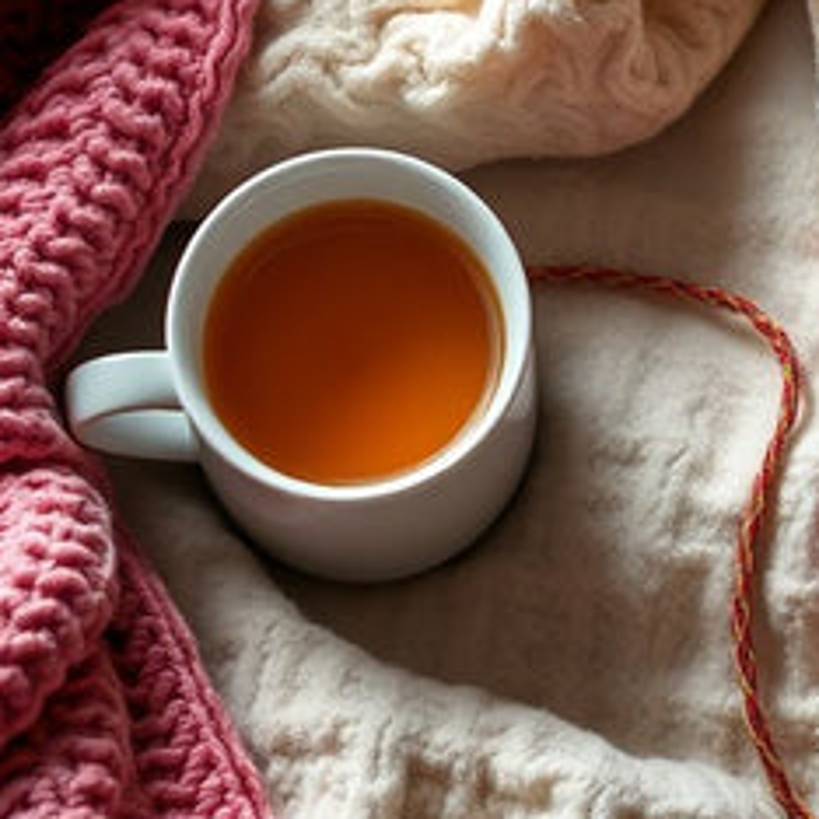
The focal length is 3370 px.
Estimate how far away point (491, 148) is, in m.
0.946
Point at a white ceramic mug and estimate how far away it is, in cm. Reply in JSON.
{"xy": [267, 491], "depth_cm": 86.0}
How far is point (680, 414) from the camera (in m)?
0.929
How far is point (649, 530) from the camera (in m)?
0.917
